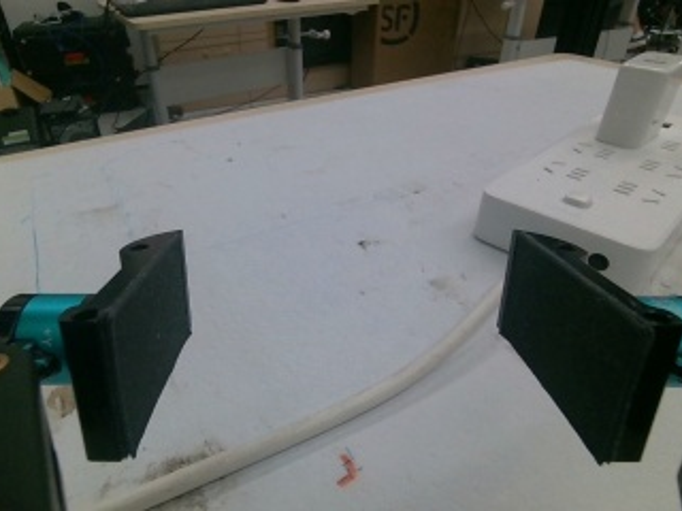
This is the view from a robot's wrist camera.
pixel (331, 237) depth:
27.6 cm
pixel (128, 429) depth:
7.0 cm
pixel (109, 473) depth:
15.3 cm
pixel (167, 130) depth:
41.8 cm
pixel (269, 441) depth:
16.2 cm
